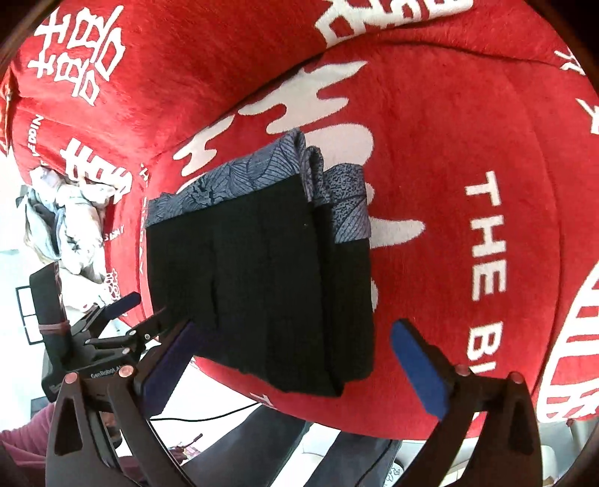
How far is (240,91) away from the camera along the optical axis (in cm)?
24.5

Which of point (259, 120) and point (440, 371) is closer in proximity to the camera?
point (440, 371)

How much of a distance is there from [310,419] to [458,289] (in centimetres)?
24.8

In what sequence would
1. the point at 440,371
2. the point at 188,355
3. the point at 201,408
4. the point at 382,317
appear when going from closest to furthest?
the point at 440,371
the point at 188,355
the point at 382,317
the point at 201,408

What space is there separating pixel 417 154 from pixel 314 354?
18.2 cm

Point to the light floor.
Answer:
(240,402)

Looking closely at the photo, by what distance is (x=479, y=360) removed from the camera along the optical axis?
0.457 ft

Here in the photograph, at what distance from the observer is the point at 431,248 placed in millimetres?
164

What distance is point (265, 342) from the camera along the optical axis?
17.0cm

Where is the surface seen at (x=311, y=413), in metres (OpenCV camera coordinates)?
(0.022, 0.204, 0.249)

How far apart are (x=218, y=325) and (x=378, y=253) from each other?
16.3 cm

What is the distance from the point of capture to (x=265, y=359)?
0.171 metres

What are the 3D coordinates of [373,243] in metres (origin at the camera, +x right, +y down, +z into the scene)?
(0.067, -0.010, 0.190)

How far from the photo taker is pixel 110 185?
573mm

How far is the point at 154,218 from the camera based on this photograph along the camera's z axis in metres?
0.241

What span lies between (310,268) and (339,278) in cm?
2.1

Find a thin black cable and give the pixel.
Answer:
(208, 419)

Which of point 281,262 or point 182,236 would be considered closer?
point 281,262

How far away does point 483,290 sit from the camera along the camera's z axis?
0.141 meters
